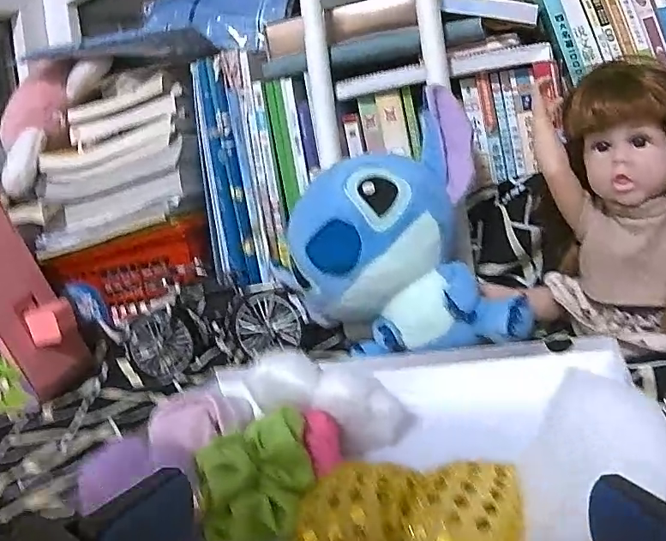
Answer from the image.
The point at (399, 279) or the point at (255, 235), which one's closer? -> point at (399, 279)
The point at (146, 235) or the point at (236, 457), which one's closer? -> point at (236, 457)
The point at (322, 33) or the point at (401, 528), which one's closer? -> point at (401, 528)
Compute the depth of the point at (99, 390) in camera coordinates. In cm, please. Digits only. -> 60.7
